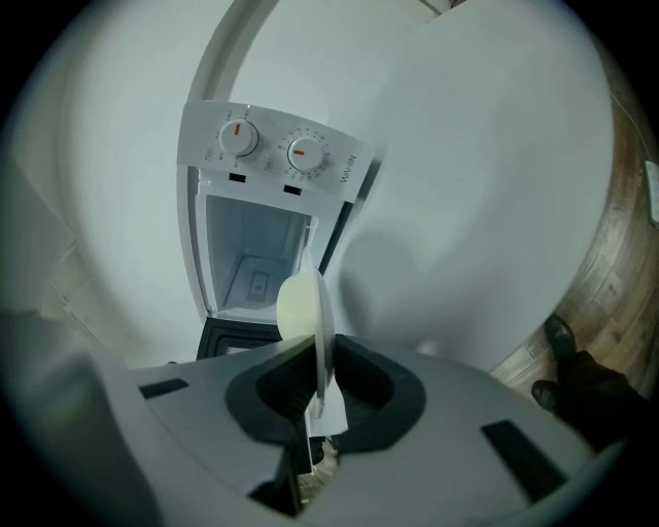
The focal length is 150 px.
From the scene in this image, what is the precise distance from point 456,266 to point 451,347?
2.44 inches

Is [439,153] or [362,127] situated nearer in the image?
[439,153]

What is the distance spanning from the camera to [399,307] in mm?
146

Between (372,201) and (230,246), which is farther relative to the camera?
(230,246)

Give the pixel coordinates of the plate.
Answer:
(320, 310)

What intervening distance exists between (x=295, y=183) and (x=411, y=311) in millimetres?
188

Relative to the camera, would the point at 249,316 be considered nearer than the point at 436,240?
No

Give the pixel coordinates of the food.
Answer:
(295,306)

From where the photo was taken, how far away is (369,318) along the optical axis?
0.611ft

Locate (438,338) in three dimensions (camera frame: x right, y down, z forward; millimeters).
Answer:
(87, 62, 103)

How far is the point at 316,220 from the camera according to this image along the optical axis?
253mm

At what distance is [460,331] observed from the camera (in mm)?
87

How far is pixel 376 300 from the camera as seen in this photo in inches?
7.02

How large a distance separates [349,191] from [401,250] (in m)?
0.102

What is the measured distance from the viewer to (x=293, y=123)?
0.131 meters

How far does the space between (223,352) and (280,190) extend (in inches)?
14.09

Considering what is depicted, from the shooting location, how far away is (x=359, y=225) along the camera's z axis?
22.3 centimetres

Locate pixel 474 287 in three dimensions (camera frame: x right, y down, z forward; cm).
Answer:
(10.0, 1.8, 8.4)

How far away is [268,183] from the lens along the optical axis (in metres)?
0.193
